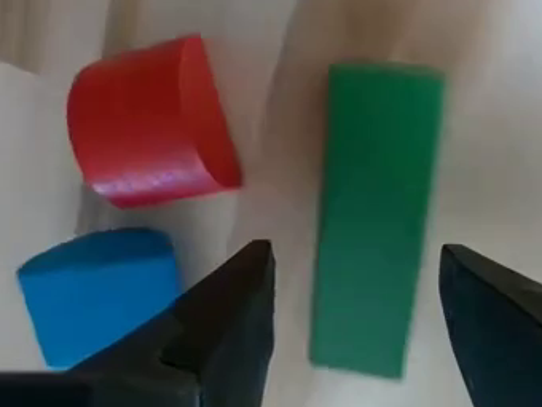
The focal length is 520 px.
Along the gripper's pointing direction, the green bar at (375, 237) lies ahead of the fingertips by 0.01 m.
